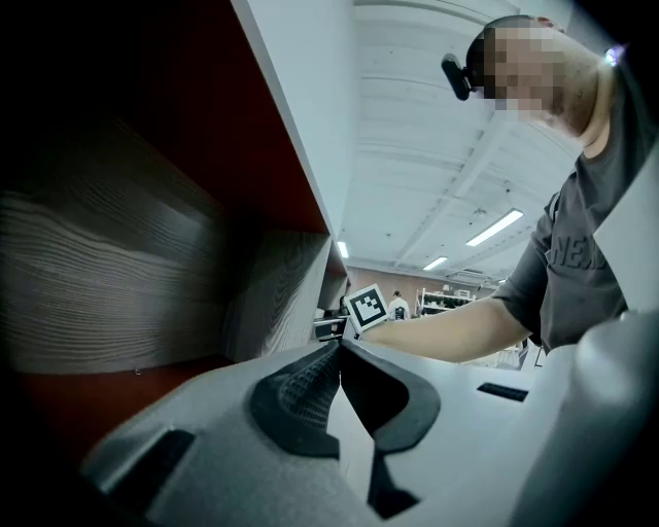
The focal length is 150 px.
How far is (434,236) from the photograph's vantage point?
10.019 ft

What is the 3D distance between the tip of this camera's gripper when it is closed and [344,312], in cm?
16.6

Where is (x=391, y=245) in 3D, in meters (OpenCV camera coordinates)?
(1.596, -0.485, 4.083)

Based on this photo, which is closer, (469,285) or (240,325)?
(240,325)

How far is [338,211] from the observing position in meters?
0.785

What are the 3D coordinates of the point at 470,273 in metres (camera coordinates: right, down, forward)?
(4.231, 0.314, 3.902)

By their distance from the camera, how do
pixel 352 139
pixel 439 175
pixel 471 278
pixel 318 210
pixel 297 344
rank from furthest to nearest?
pixel 471 278, pixel 439 175, pixel 352 139, pixel 297 344, pixel 318 210

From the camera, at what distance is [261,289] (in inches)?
8.15

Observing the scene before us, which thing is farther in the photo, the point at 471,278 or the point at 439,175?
the point at 471,278

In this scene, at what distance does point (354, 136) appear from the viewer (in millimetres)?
897

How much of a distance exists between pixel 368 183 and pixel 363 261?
3.346 meters

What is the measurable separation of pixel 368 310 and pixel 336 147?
2.033 feet

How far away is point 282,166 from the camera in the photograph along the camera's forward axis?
0.101 m

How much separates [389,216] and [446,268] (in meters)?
3.093

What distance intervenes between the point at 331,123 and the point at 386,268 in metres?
4.970

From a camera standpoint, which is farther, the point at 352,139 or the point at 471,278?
the point at 471,278

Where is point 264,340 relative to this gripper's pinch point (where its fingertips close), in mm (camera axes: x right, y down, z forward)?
(-102, 52, 80)

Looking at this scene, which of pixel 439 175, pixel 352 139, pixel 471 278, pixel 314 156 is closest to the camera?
pixel 314 156

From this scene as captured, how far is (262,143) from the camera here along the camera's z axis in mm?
87

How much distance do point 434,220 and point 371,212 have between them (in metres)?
1.130

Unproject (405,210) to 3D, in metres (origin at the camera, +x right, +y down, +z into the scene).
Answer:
(1.262, -0.929, 2.517)

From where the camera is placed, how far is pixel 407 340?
0.240 metres

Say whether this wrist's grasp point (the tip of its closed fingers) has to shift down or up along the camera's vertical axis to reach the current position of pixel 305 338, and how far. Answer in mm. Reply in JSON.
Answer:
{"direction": "down", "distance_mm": 40}

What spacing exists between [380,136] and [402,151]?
12.29 inches

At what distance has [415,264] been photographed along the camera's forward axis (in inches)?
183.88

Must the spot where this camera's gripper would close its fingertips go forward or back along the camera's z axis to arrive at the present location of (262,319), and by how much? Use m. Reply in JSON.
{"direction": "forward", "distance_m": 0.087}

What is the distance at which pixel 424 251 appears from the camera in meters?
3.887
